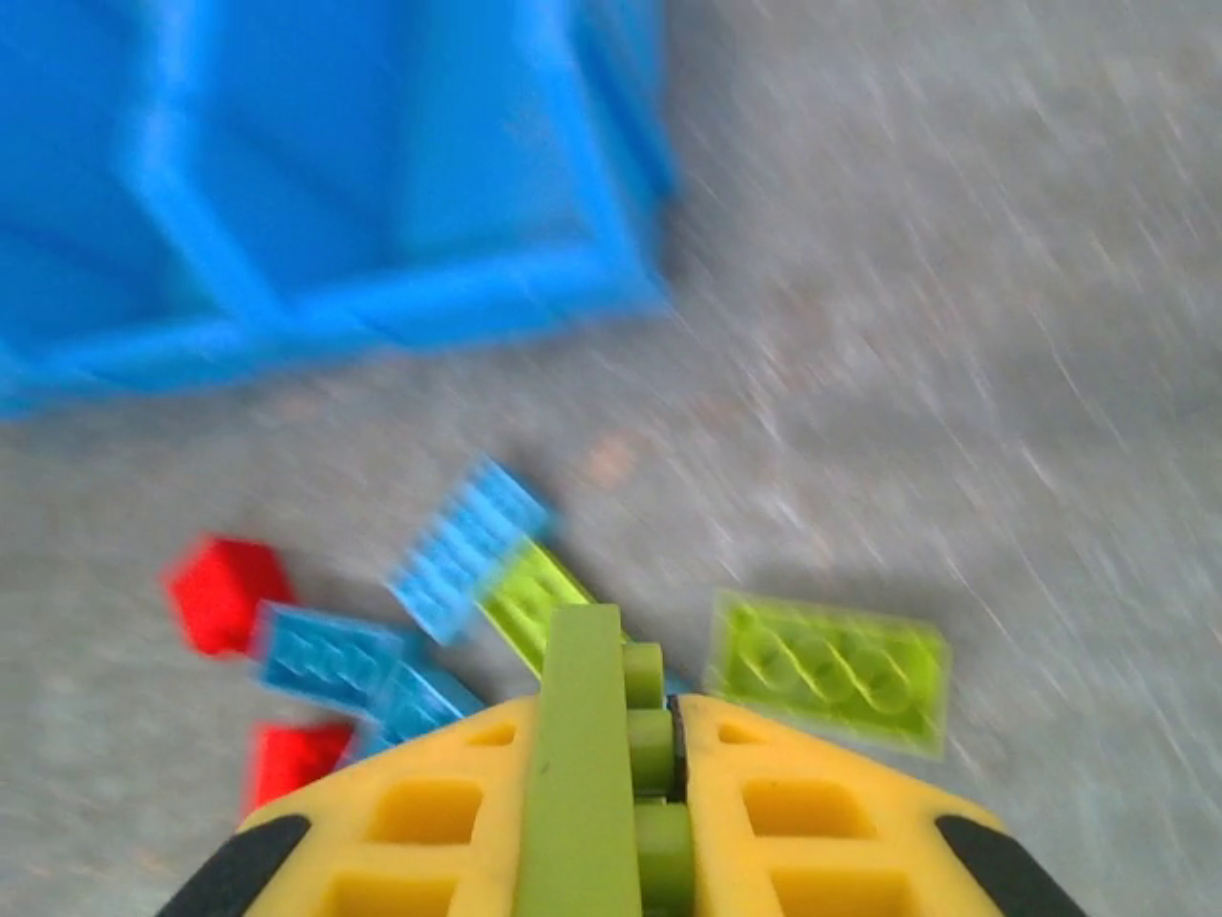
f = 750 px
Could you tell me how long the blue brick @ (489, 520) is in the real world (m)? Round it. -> Around 0.06 meters, longest side.
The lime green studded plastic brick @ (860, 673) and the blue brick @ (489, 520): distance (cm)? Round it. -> Around 14 centimeters.
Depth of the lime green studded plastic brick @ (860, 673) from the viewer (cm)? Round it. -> The camera is 22 centimeters from the lime green studded plastic brick @ (860, 673).
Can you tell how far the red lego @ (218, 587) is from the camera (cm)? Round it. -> Approximately 30 centimeters.
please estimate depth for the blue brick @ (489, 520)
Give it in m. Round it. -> That's 0.28 meters.
